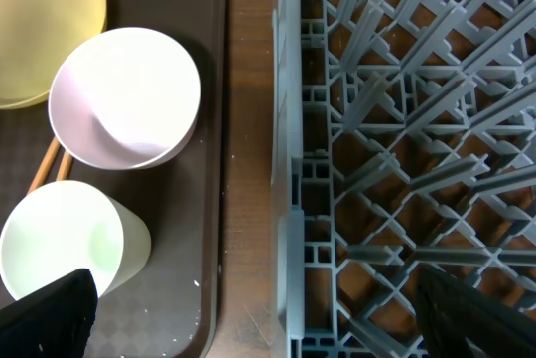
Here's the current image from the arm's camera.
Query: With columns numbered from the left edge, is the column shift that would bring the cup to the centre negative or positive?
Result: Positive
Query: Sideways bump of the cup with the gripper: leading edge is right or left, camera view?
Result: Left
